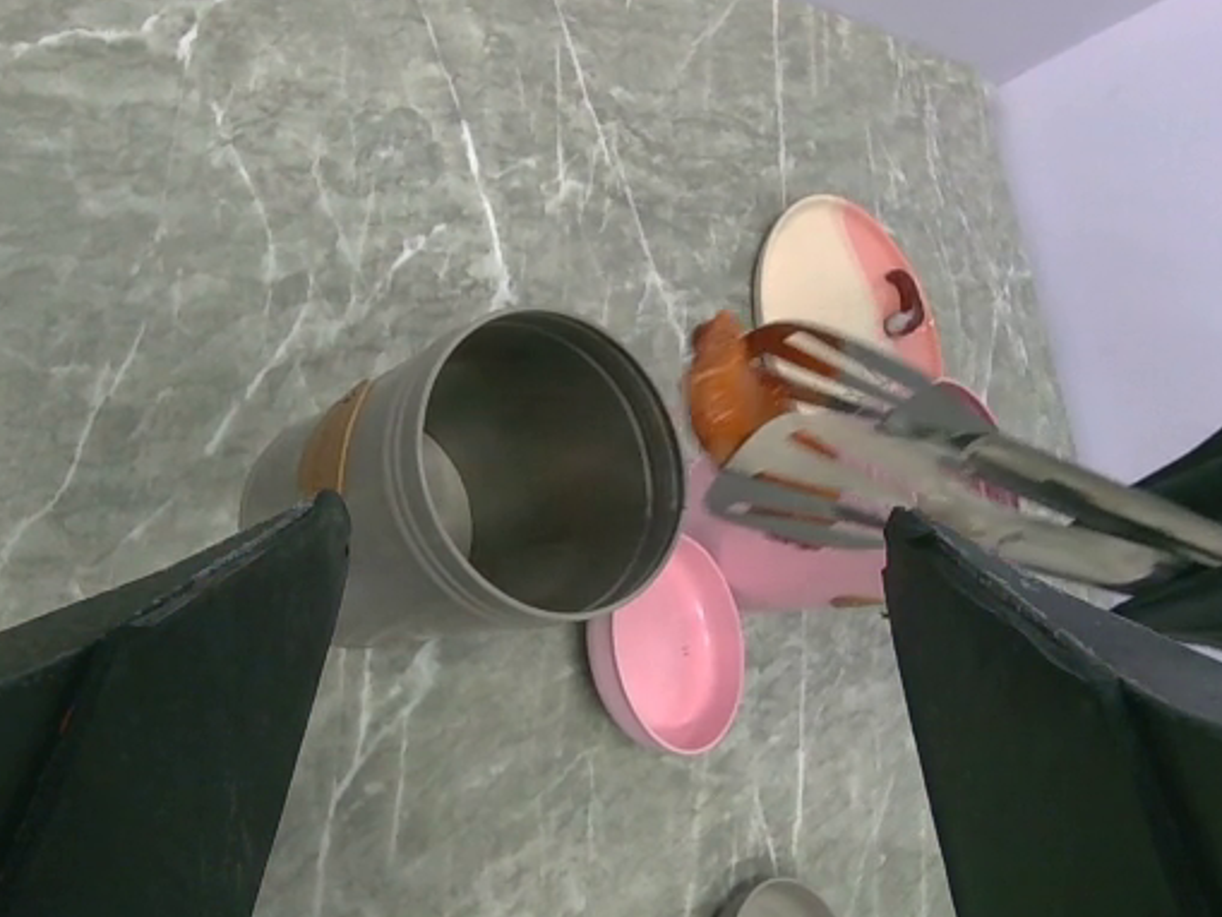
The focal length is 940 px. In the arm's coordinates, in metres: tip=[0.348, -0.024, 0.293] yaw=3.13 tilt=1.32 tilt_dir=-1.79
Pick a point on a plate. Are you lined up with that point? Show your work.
Plate: at (666, 656)
Going straight down, the gripper lands at: (158, 657)
Gap right in the picture ≈ 0.248 m
Gap up in the picture ≈ 0.022 m
Picture right, in the arm's axes = (cos(yaw), sin(yaw)) = (cos(3.13), sin(3.13)) = (-1.000, 0.012)
Picture up, in the arm's axes = (-sin(yaw), cos(yaw)) = (-0.012, -1.000)
Move = gap right × picture right + gap up × picture up = 0.248 × (-1.000, 0.012) + 0.022 × (-0.012, -1.000) = (-0.248, -0.019) m
Target = tip + move = (0.348, -0.024) + (-0.248, -0.019) = (0.100, -0.043) m
Distance to move = √((-0.248)² + (-0.019)²) = 0.249 m
Lined up (within 0.02 m)? 0.249 ≥ 0.02, so no
